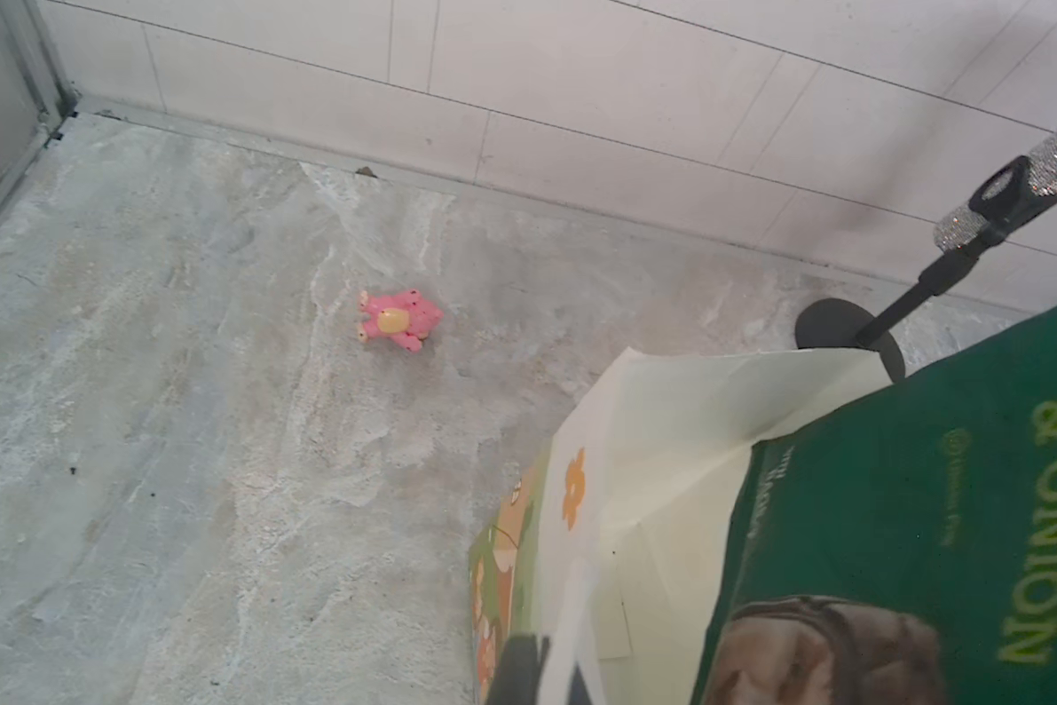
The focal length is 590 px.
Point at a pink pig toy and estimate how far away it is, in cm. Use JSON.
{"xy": [406, 317], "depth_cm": 46.4}
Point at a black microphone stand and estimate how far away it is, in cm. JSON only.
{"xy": [832, 324], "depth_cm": 60.1}
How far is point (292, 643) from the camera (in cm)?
35.7
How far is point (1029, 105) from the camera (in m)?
0.53
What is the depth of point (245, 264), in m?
0.48
